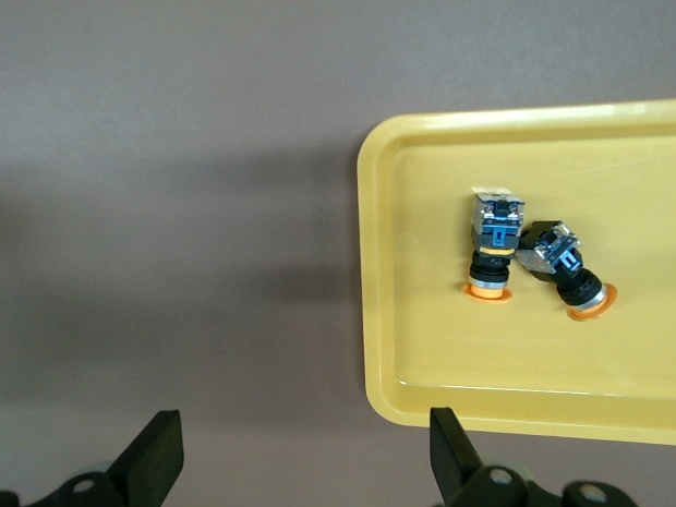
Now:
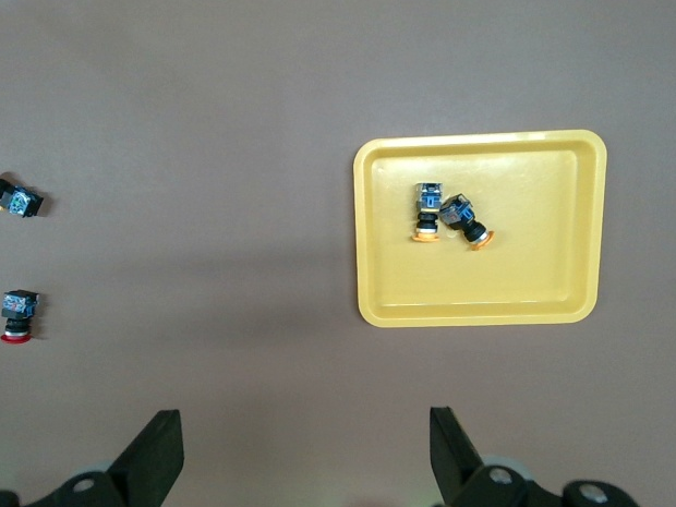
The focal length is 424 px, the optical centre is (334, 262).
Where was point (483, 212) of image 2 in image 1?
[597, 246]
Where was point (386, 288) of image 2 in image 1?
[413, 359]
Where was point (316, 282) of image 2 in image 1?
[302, 344]
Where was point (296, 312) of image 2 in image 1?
[273, 382]
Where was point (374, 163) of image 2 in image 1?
[397, 156]
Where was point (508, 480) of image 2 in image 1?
on the gripper
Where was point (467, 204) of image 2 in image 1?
[569, 242]
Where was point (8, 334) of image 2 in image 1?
out of view
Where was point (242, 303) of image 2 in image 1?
[196, 364]
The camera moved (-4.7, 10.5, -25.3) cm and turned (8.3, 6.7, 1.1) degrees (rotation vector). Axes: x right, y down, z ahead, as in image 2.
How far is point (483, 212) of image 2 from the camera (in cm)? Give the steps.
Same point in image 1: (597, 246)
Lens distortion: small
Without the rotation = (597, 246) rotated by (-8.3, -6.7, -1.1) degrees = (534, 302)
Parallax in y = 302 − 212 = 90 px
Pixels from centre = 302 − 262 = 40 px
Depth = (focal length × move down − pixels from centre × move ahead) ÷ parallax = (424 × 10.5 − 40 × (-25.3)) ÷ 90 = (4452 − (-1012)) ÷ 90 = 5464 ÷ 90 = 60.7 cm
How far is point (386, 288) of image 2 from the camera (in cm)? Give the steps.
Same point in image 1: (413, 359)
Lens distortion: small
Without the rotation = (413, 359) rotated by (-8.3, -6.7, -1.1) degrees = (367, 423)
Parallax in y = 423 − 288 = 135 px
Pixels from centre = 423 − 262 = 161 px
Depth = (focal length × move down − pixels from centre × move ahead) ÷ parallax = (424 × 10.5 − 161 × (-25.3)) ÷ 135 = (4452 − (-4073.3)) ÷ 135 = 8525.3 ÷ 135 = 63.2 cm
